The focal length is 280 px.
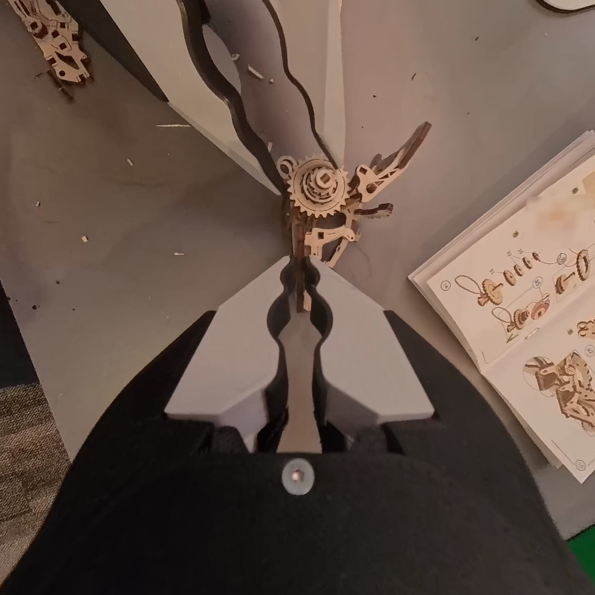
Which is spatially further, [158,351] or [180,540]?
[158,351]

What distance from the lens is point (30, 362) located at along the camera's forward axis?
0.242 metres

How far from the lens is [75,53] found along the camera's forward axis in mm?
164

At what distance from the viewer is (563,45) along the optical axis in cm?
18.0

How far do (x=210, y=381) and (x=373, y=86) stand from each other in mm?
207

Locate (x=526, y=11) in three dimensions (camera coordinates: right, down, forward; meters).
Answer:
(0.156, -0.196, 0.177)

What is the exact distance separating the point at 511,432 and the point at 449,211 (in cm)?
16.6

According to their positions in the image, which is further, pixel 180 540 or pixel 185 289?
pixel 185 289

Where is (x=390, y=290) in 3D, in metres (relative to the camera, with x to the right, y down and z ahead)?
(0.065, -0.006, 0.191)

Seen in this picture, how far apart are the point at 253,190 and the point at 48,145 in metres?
0.129

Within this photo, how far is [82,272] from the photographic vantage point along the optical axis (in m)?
0.180

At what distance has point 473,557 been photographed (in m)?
0.043

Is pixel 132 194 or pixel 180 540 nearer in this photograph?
pixel 180 540

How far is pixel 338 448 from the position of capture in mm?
199

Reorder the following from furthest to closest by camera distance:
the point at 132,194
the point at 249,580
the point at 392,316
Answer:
the point at 132,194 > the point at 392,316 > the point at 249,580

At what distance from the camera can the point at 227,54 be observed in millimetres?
138

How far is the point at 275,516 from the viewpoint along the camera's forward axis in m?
0.046

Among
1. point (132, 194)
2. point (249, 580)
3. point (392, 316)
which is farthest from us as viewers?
point (132, 194)

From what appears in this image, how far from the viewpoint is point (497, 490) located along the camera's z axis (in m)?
0.053

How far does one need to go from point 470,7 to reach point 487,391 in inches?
10.42

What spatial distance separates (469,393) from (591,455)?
0.684ft

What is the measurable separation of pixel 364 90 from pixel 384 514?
22.0 centimetres

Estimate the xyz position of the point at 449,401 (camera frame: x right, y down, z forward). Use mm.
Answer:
(37, 24, 68)
